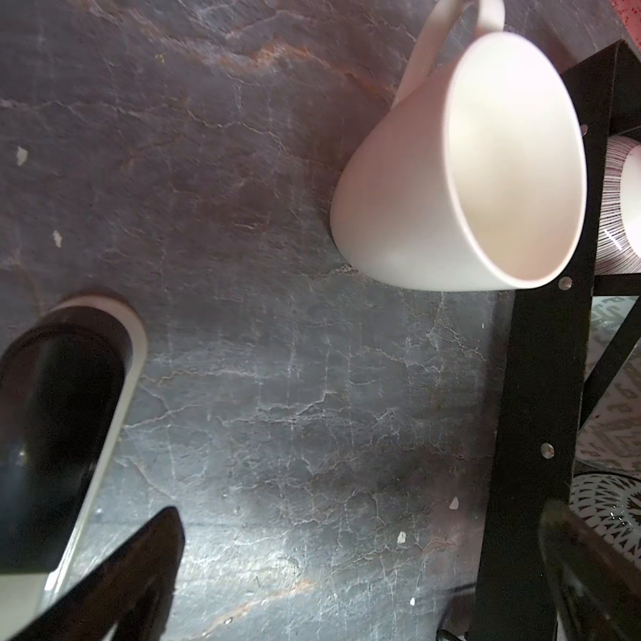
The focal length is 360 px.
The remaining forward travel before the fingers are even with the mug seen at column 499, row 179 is 0.120 metres.
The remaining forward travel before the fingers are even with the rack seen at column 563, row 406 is 0.103 metres.
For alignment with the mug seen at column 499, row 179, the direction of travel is right.
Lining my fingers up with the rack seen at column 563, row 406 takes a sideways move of 0.119 metres to the right.
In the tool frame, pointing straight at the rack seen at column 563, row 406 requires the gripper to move down.
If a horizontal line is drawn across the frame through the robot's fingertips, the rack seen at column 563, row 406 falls above it.
